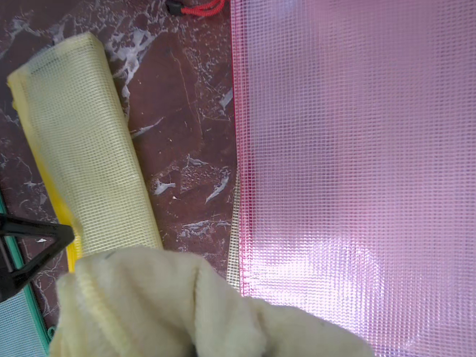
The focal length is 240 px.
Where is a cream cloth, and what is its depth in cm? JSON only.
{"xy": [159, 336], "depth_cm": 8.3}
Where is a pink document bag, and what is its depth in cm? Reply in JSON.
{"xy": [403, 187], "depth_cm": 19.9}
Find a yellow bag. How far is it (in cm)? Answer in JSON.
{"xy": [88, 160], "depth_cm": 26.9}
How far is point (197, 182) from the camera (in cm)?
24.9
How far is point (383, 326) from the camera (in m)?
0.211
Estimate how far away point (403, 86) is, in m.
0.194
